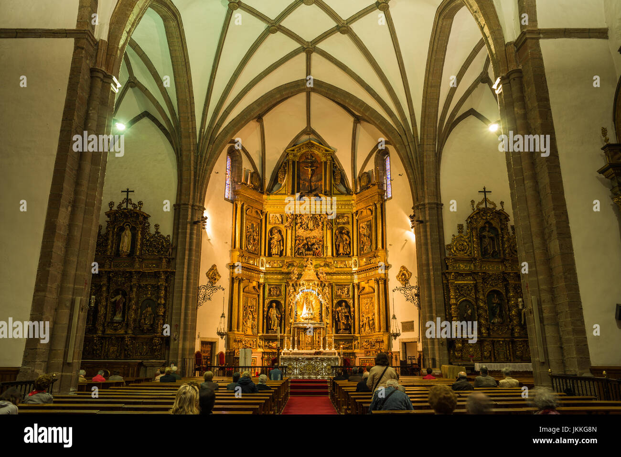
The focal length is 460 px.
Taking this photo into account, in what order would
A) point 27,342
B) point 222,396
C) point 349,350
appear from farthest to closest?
1. point 349,350
2. point 27,342
3. point 222,396

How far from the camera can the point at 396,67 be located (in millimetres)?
19203

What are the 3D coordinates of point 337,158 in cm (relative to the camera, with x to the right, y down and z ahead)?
(156, -410, 2725)

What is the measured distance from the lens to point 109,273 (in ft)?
64.7

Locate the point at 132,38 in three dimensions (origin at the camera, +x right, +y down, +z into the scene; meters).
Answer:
(-6.82, -7.30, 17.73)

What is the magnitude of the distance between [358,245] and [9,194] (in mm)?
18611

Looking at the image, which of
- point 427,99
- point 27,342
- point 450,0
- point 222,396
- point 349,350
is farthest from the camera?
point 349,350

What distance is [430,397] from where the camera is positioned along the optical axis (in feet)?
12.5

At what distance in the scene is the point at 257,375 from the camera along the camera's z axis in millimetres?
20578

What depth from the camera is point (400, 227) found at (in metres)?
23.4

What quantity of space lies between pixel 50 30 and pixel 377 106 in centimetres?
1385

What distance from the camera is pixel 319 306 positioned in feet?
78.3

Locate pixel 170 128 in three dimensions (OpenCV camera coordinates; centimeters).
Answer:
(-617, -441, 2036)

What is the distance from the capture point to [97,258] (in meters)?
20.0

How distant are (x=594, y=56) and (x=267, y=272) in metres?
18.3

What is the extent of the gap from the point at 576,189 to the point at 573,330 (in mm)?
2922

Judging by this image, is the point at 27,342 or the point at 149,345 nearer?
the point at 27,342

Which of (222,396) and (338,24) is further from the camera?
(338,24)

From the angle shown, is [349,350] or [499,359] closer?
[499,359]

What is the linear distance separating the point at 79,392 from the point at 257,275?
1558 centimetres

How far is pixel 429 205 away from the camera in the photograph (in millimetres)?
19578

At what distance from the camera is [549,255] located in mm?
9523
